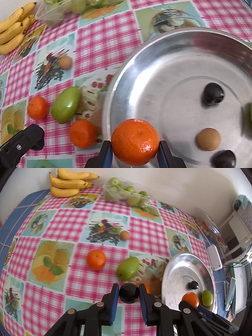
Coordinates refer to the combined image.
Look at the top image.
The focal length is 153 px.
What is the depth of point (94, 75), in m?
0.233
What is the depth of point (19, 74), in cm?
30.2
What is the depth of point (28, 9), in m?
0.326
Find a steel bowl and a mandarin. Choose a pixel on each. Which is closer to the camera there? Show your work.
Steel bowl: at (183, 44), depth ≈ 19.1 cm
Mandarin: at (135, 142), depth ≈ 10.5 cm
Depths: 10.5 < 19.1
Closer to the camera: mandarin
